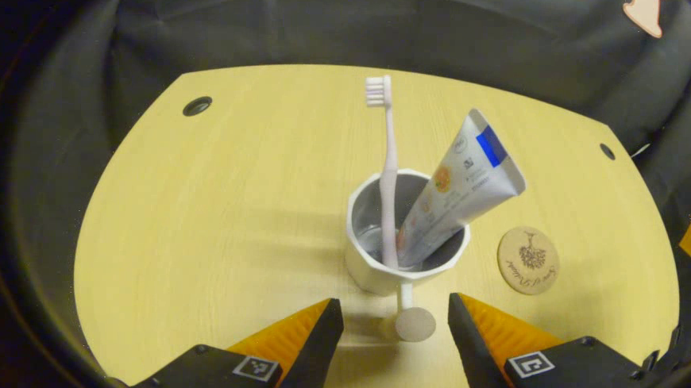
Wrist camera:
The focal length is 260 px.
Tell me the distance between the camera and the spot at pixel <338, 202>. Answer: Estimated at 28.3 centimeters.
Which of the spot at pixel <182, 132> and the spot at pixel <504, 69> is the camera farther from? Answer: The spot at pixel <504, 69>, it's more distant.
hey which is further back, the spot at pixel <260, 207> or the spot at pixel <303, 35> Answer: That's the spot at pixel <303, 35>.
